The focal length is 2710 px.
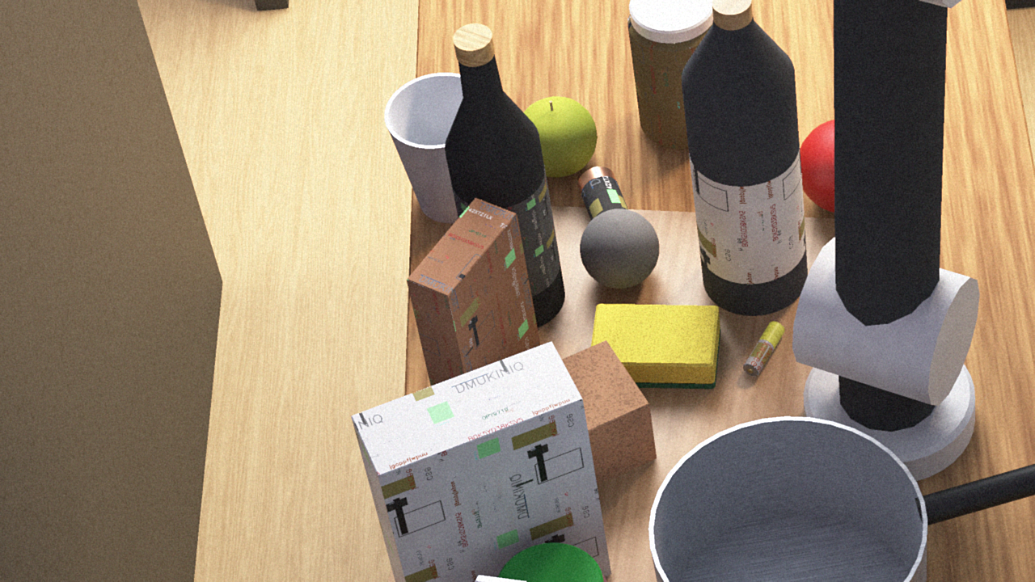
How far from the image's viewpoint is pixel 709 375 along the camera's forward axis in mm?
2179

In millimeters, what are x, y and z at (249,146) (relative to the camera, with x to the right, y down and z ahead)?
(-331, -178, 3348)

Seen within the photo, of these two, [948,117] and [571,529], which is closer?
[571,529]

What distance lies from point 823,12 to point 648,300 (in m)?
0.38

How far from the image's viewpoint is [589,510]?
201.7cm

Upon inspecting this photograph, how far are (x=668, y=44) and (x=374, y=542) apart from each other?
841 millimetres

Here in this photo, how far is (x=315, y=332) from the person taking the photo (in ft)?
10.26

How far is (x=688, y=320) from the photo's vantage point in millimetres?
2204

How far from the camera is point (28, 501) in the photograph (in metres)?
2.30

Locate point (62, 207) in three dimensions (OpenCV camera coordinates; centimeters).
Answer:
(-41.8, -7.7, 249.1)

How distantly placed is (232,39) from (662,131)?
1.24 meters

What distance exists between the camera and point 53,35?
251.0 cm

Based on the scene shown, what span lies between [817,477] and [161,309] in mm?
1012

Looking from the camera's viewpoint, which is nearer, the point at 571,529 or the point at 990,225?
the point at 571,529

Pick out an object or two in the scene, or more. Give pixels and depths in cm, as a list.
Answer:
- bottle [745,164]: 210.7 cm
- box [474,295]: 208.7 cm

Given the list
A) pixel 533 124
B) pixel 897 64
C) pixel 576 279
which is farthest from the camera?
pixel 576 279

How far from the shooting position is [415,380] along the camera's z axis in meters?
2.24

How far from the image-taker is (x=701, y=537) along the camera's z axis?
2.08 m
